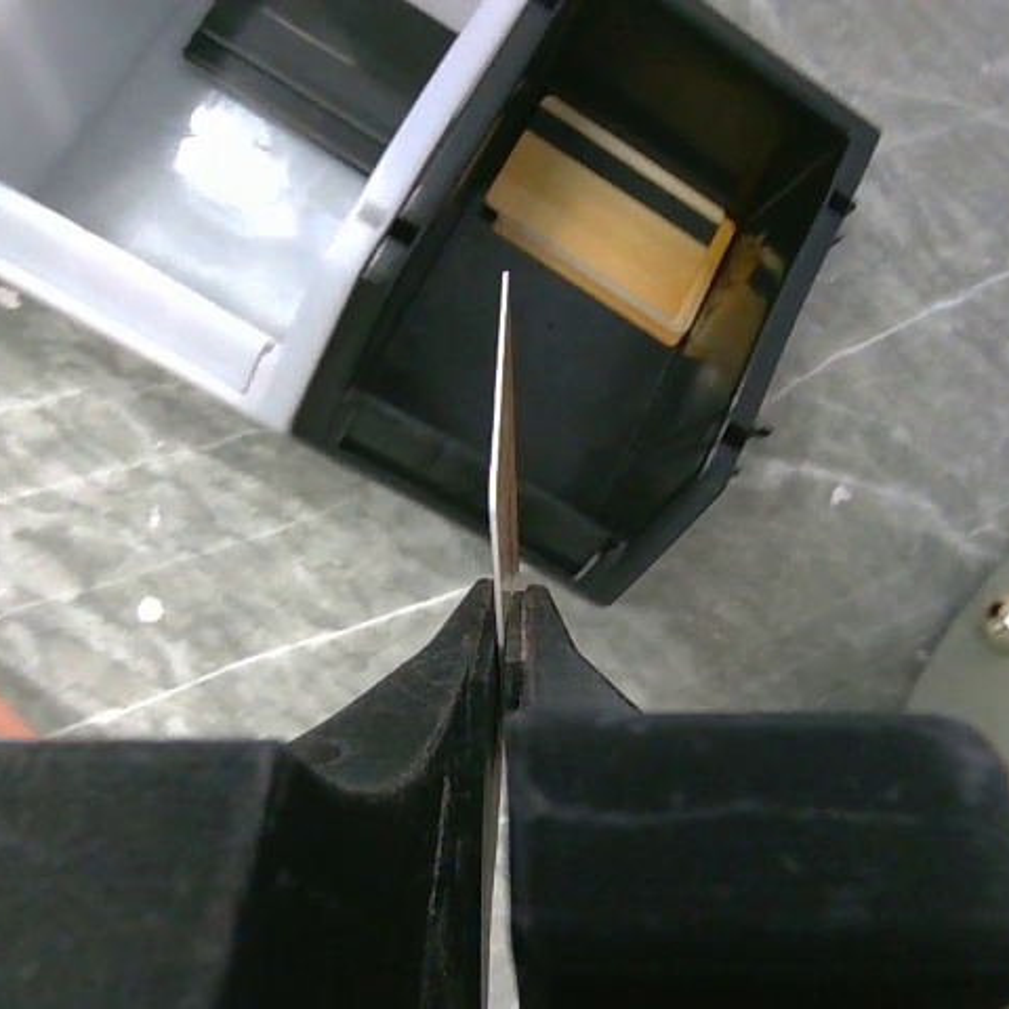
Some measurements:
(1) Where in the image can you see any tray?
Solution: (804,234)
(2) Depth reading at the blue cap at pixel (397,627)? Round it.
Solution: There isn't a blue cap in this view.
